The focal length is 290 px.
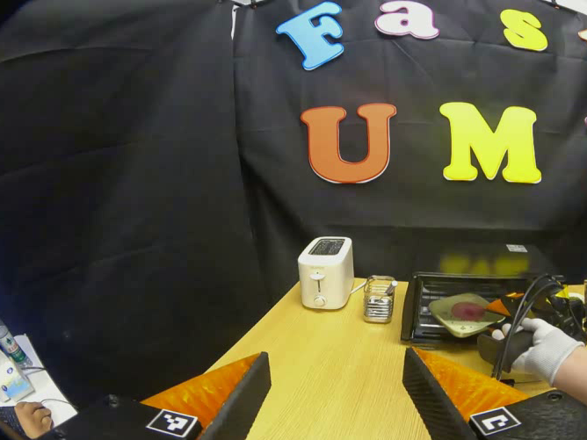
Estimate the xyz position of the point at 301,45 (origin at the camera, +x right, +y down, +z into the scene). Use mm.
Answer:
(-2, -709, 823)

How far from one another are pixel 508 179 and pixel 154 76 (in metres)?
1.097

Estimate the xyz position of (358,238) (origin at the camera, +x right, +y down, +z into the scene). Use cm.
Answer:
(20.6, 6.7, 88.0)

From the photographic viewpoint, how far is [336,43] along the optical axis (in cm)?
77.9

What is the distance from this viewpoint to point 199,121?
77.7 cm

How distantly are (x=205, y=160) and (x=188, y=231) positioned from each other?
0.801 feet

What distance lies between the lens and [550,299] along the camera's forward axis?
257 millimetres

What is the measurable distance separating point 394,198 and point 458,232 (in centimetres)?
23.3

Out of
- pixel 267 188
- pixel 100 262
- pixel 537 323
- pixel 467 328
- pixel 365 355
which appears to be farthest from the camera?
pixel 267 188

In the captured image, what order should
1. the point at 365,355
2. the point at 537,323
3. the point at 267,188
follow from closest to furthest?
the point at 537,323
the point at 365,355
the point at 267,188

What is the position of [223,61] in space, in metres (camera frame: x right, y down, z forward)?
(-0.260, -0.610, 0.793)

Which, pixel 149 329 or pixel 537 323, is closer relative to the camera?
pixel 537 323

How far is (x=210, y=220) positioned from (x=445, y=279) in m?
0.682

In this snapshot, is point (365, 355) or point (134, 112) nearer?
point (365, 355)

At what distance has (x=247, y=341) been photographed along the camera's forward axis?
57.0 cm

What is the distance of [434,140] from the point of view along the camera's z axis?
28.77 inches

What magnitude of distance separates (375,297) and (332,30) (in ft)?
3.228

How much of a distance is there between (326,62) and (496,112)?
0.581m

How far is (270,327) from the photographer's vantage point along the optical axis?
62.1cm

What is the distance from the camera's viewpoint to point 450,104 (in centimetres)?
68.5

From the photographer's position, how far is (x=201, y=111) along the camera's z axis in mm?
774

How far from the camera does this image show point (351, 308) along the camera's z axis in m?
0.664

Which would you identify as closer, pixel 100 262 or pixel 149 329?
pixel 100 262
